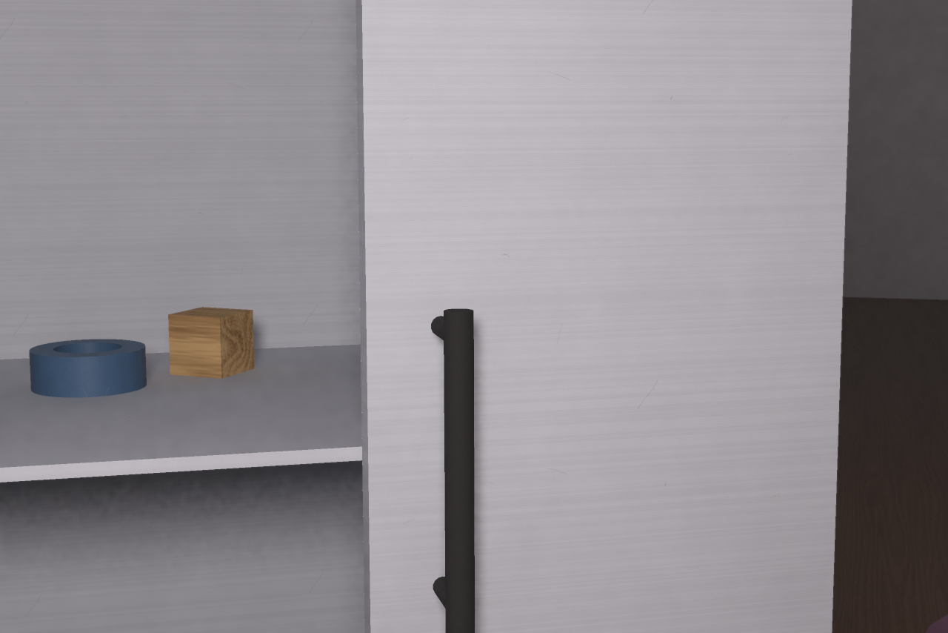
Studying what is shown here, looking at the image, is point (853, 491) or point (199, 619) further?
point (853, 491)

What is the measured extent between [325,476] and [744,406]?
31.1cm

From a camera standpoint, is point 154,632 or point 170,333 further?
point 154,632

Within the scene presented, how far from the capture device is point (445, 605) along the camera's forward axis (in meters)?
0.553

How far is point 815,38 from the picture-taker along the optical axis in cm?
58.9

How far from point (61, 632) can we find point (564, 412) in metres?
0.376

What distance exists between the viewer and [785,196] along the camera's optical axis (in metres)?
0.595

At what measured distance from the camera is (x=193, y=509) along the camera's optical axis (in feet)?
2.702

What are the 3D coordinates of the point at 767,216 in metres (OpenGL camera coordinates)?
(0.118, 0.040, -0.594)

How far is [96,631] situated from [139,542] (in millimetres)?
55

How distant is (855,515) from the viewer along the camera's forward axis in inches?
62.40

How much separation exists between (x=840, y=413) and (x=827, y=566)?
1.533 meters

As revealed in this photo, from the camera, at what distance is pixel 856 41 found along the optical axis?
10.890ft

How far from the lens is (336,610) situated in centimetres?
85.1

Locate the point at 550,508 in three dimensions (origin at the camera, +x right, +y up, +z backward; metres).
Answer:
(0.031, -0.077, -0.589)

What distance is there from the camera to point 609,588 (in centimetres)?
59.9

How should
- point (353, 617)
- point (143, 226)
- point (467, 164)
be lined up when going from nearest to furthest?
point (467, 164), point (143, 226), point (353, 617)
